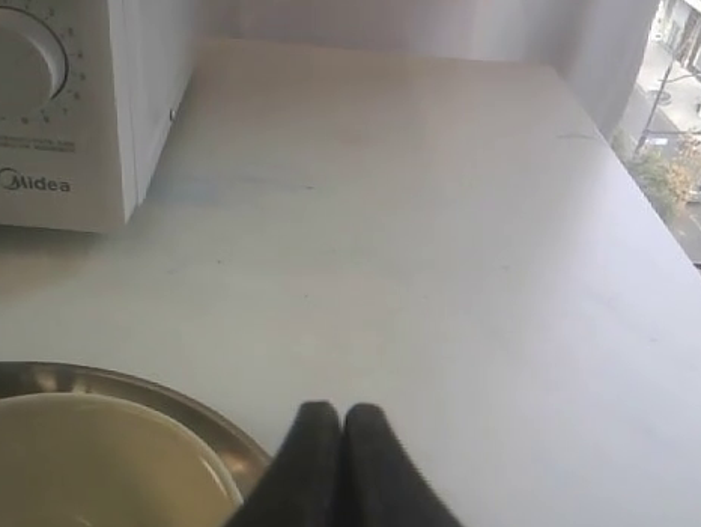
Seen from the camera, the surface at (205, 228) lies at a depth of 43.2 centimeters.
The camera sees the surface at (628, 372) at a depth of 36.8 centimeters.
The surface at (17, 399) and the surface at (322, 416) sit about 17.1 centimeters from each other.
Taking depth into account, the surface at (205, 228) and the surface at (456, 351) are 16.5 centimeters apart.
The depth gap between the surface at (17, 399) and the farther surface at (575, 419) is 9.4 centimeters.
